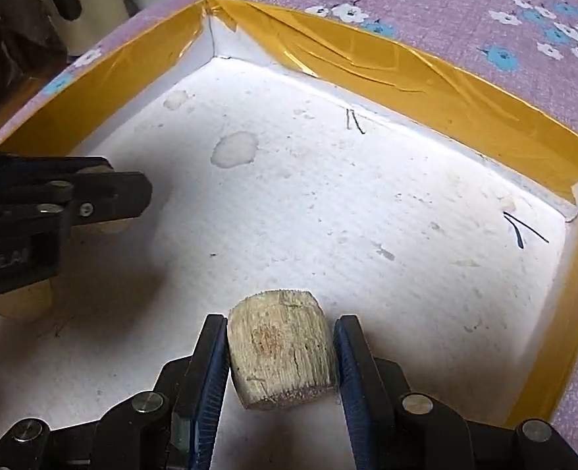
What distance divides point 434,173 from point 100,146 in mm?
167

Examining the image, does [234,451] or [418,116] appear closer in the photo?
[234,451]

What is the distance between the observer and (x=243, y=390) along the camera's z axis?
99 mm

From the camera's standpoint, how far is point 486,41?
0.22m

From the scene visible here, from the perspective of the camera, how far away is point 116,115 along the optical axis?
0.641 ft

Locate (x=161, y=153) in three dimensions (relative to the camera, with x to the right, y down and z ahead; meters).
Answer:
(-0.062, -0.039, 0.187)

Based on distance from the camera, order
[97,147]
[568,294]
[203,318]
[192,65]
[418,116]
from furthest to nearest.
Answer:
1. [192,65]
2. [97,147]
3. [418,116]
4. [203,318]
5. [568,294]

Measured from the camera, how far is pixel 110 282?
0.15 m

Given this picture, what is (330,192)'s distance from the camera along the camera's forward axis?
0.17m

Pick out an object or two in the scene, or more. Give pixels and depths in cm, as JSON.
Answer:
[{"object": "pale cut chunk", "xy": [282, 351], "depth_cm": 9.5}, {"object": "white tray", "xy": [347, 204], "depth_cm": 16.2}]

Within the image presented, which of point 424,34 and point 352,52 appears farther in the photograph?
point 424,34

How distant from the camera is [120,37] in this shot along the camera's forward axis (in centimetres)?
24.6

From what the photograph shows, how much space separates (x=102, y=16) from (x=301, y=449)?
1.88 metres

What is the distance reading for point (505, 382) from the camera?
11.9 cm

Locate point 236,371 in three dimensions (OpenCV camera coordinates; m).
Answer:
(-0.013, 0.035, 0.100)

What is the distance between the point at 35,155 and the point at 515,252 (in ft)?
0.72

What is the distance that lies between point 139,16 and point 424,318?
284 millimetres

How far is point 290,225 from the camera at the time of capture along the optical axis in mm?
159
